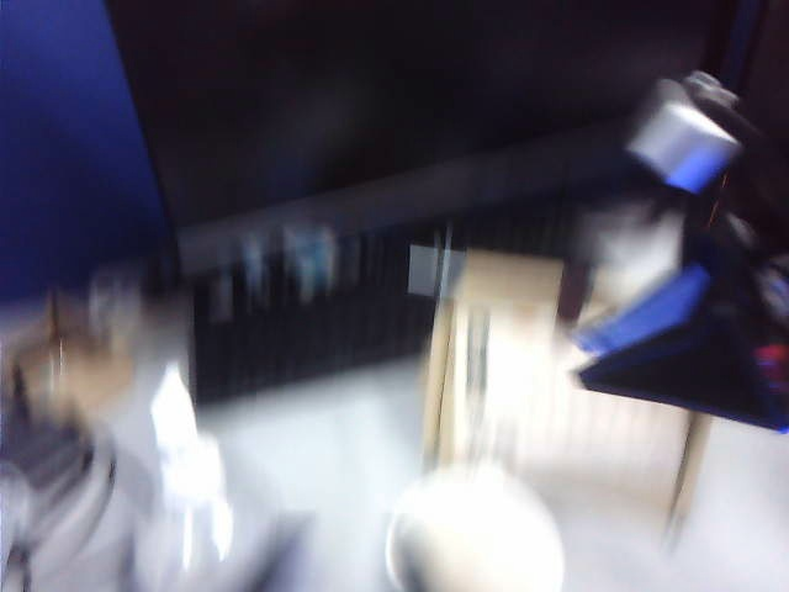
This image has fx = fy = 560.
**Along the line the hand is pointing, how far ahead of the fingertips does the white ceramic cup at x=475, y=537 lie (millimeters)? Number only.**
210

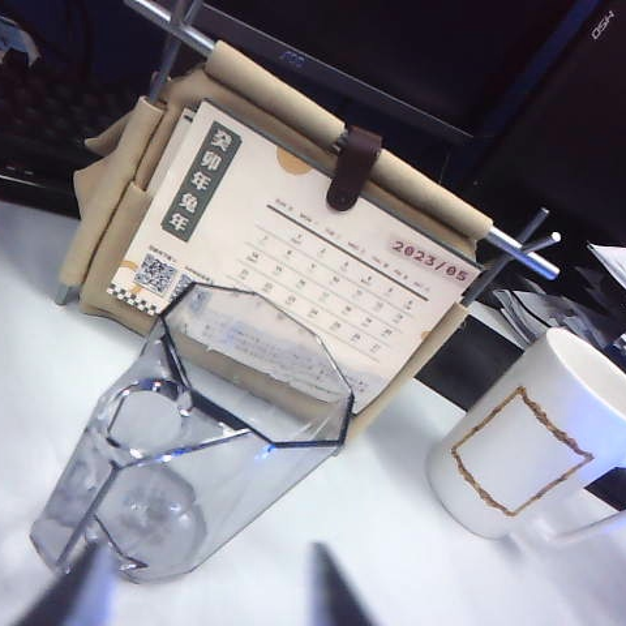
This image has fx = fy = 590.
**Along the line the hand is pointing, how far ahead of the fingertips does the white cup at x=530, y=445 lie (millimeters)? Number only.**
205

